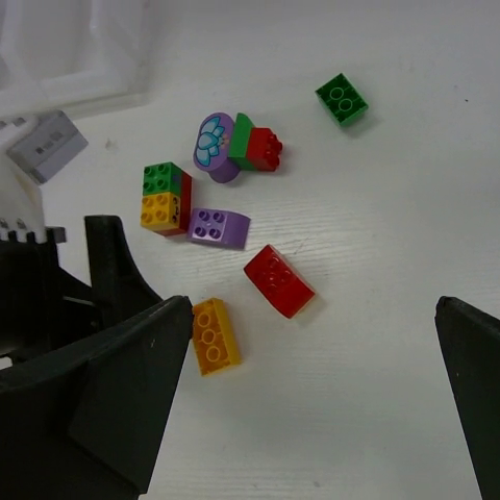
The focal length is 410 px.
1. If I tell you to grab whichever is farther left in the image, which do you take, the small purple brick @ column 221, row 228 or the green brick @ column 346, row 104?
the small purple brick
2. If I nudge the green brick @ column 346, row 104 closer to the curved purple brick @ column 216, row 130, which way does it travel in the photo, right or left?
left
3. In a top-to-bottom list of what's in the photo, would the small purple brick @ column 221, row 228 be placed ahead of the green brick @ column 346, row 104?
no
